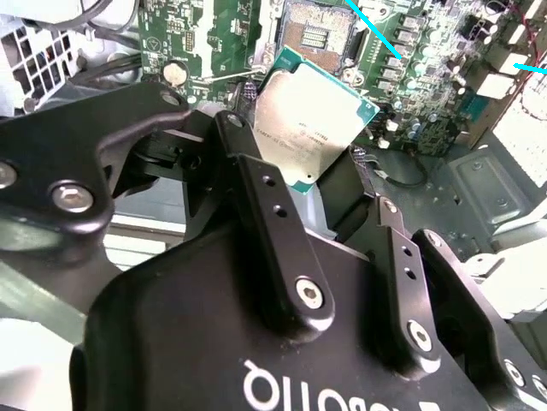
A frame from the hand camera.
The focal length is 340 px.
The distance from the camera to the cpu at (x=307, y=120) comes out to 14.3 cm.
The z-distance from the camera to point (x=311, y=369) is 6.4 cm.
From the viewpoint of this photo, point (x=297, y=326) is 6.3 cm away.
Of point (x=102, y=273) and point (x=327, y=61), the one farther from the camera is point (x=327, y=61).
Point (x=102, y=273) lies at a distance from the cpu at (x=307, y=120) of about 10.2 cm.
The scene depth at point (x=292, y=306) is 6.3 cm.
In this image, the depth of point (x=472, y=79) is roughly 28.3 cm.
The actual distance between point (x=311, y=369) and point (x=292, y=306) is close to 1.3 cm.
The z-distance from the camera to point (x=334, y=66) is 28.8 cm.
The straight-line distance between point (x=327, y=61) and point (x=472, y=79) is 12.3 cm.
